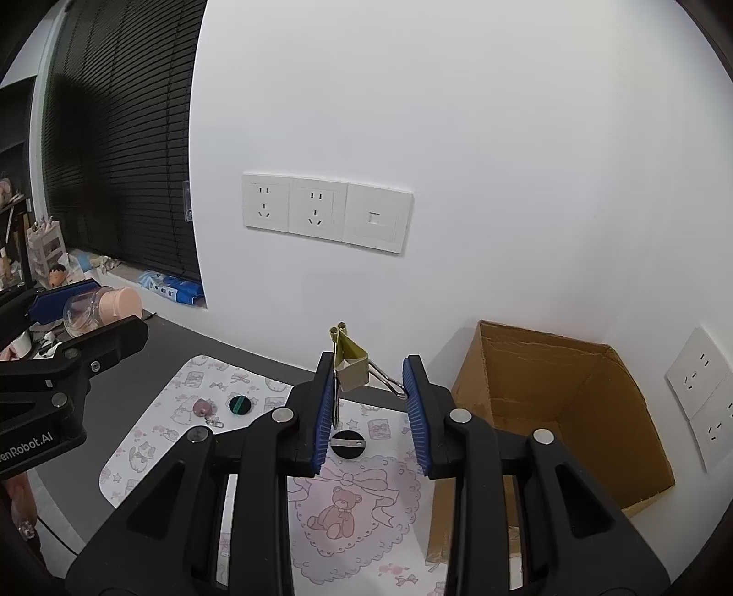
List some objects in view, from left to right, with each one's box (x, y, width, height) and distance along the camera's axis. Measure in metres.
blue plastic package: [139, 270, 65, 35], 0.539 m
pink keychain: [192, 399, 24, 19], 0.407 m
black round disc: [228, 396, 24, 19], 0.438 m
white wall socket: [242, 174, 51, 58], 0.387 m
white wall socket: [288, 179, 60, 62], 0.379 m
black round disc: [331, 430, 34, 29], 0.398 m
white wall socket: [343, 184, 71, 69], 0.370 m

